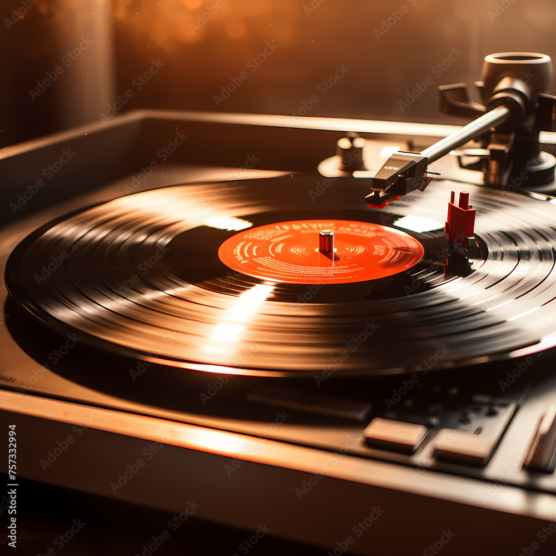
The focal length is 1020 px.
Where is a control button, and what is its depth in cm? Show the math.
Pixel: (310, 402)
Edges: (249, 393), (368, 412)
Span in pixels = sqrt((368 - 249)^2 + (412 - 393)^2) = 121 px
Actual span ≈ 4.4 cm
Depth = focal length * actual span / span in pixels = 1020 * 4.4 / 121 = 37.1 cm
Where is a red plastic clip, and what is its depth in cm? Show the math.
Pixel: (460, 219)
Edges: (460, 244), (462, 191)
Span in pixels = sqrt((462 - 460)^2 + (244 - 191)^2) = 53 px
Actual span ≈ 2.6 cm
Depth = focal length * actual span / span in pixels = 1020 * 2.6 / 53 = 50.0 cm
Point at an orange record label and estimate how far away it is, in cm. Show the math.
Pixel: (318, 265)
Edges: (218, 252), (423, 252)
Span in pixels = 423 - 218 = 205 px
Actual span ≈ 10.4 cm
Depth = focal length * actual span / span in pixels = 1020 * 10.4 / 205 = 51.7 cm
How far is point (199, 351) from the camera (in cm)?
39.3
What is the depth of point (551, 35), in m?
0.702
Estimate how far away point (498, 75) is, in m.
0.609
